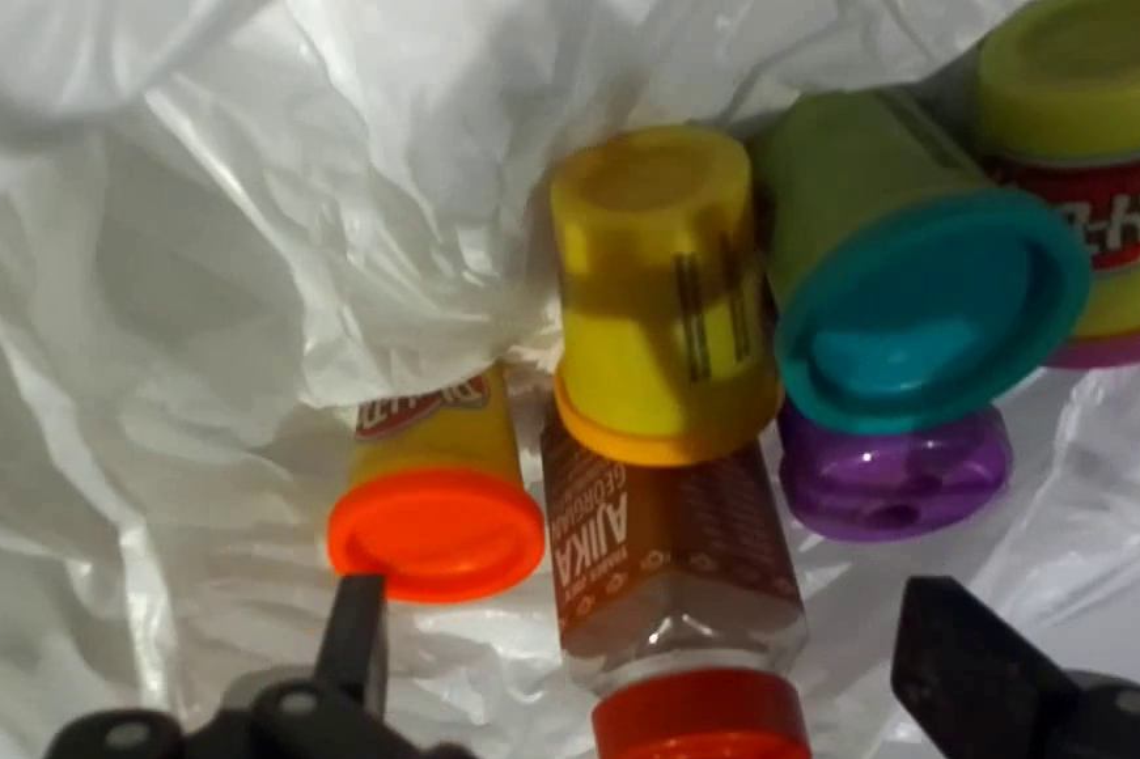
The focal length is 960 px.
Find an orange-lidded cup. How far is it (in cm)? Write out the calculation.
Pixel: (448, 524)
Edges: (399, 398), (451, 603)
Size in the image = √((451 - 399)² + (603 - 398)²) = 211 px
Physical size ≈ 5.2 cm
Depth = focal length × physical size / size in the image = 960 × 5.2 / 211 = 23.7 cm
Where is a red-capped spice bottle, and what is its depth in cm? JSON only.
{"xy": [677, 576], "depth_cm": 20.2}
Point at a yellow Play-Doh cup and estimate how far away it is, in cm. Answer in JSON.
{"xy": [1128, 183], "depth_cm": 16.1}
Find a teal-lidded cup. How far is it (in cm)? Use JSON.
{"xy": [932, 308], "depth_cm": 16.3}
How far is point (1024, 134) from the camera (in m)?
0.165
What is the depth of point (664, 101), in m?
0.182
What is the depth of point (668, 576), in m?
0.202
